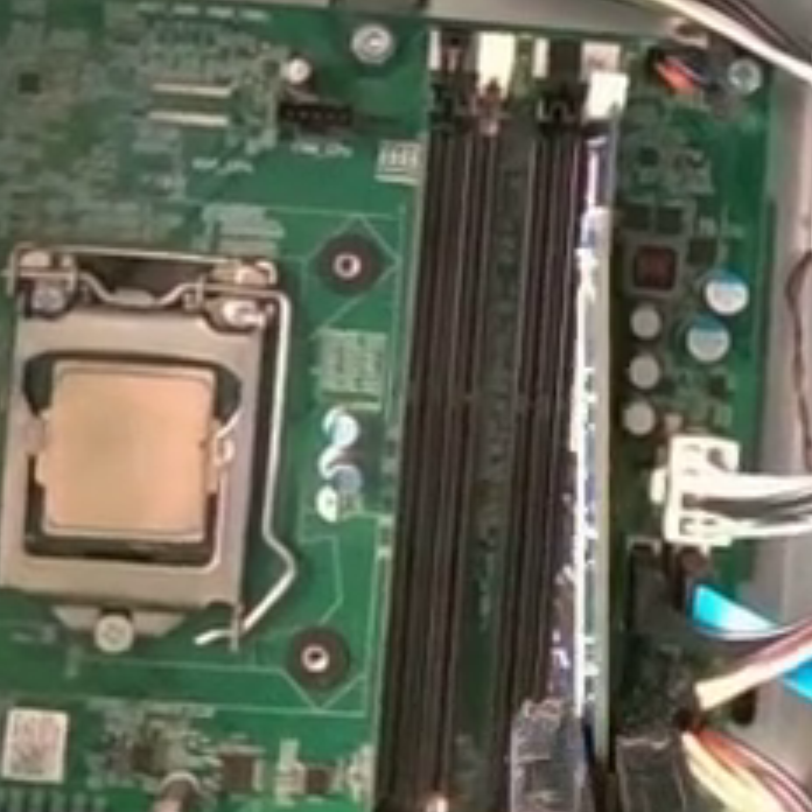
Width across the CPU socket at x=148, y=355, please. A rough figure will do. 50mm
